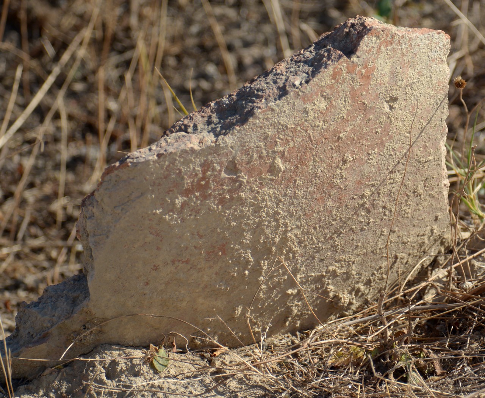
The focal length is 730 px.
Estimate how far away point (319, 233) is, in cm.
47.9
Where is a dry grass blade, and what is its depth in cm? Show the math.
Location: (173, 94)
Edges: (157, 69), (187, 114)
Size in the image = sqrt((187 - 157)**2 + (114 - 69)**2) = 54 px
True size ~ 4.1 cm
Depth = focal length * true size / size in the image = 730 * 4.1 / 54 = 55.4 cm
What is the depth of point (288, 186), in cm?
45.5
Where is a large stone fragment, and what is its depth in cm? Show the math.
Location: (262, 203)
Edges: (14, 363), (445, 88)
Size in the image = sqrt((445 - 14)**2 + (363 - 88)**2) = 511 px
True size ~ 32.3 cm
Depth = focal length * true size / size in the image = 730 * 32.3 / 511 = 46.1 cm
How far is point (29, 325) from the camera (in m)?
0.479
